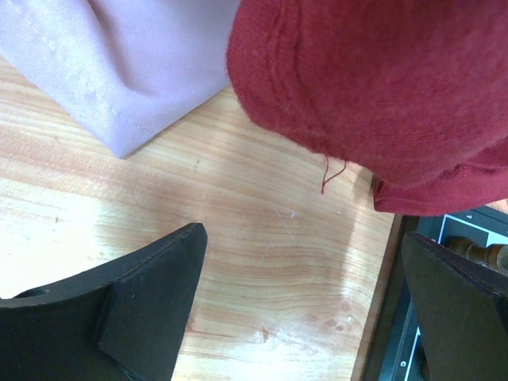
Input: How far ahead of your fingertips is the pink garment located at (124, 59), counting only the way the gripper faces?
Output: roughly 44 mm
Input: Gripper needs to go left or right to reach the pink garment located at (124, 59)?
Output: left
